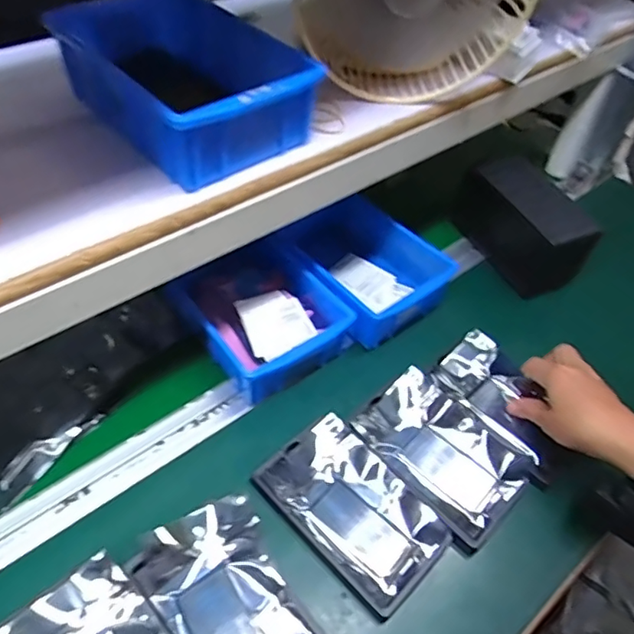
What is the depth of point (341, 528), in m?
0.474
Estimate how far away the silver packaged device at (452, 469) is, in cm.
52.4
